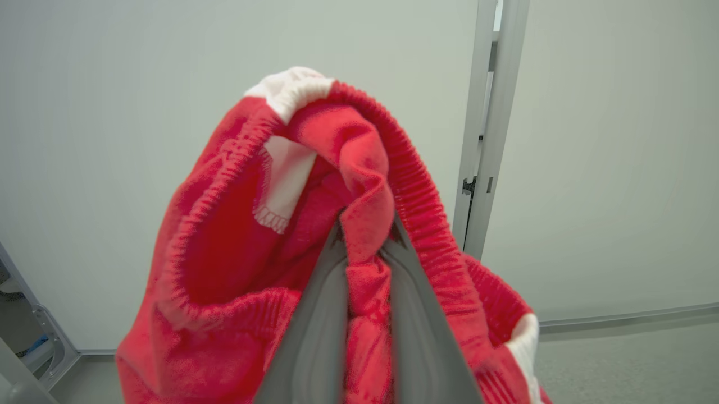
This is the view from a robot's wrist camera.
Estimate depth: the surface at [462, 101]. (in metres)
0.466 m

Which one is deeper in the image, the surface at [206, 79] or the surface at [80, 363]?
the surface at [80, 363]

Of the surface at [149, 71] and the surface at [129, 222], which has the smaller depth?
the surface at [149, 71]

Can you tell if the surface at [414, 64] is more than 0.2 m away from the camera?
yes

